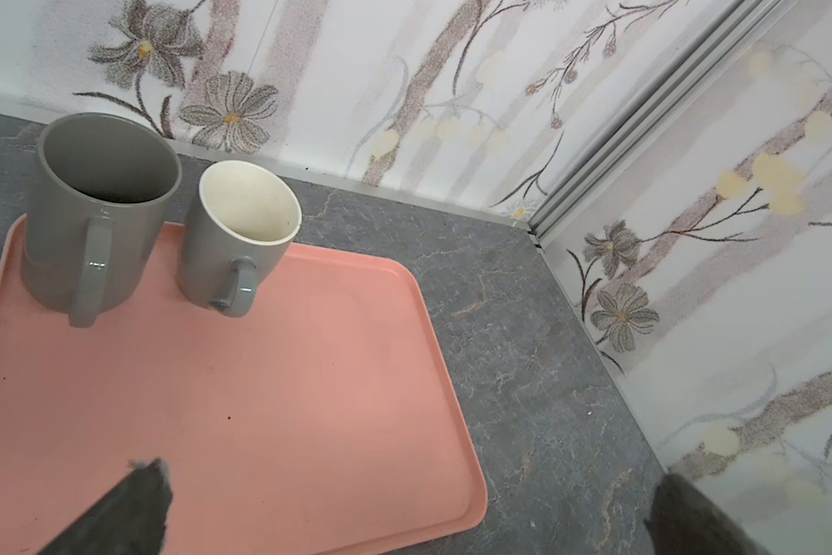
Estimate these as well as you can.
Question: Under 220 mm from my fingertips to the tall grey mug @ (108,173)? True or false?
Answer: false

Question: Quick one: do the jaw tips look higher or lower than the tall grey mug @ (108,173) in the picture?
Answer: lower

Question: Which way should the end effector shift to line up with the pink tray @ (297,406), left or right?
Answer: left

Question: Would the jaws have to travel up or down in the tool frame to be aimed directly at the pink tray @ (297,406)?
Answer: down

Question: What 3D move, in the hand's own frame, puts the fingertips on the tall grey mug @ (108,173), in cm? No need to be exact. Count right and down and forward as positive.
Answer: (-21, 4, 26)

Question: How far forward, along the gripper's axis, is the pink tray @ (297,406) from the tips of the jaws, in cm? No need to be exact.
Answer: 23

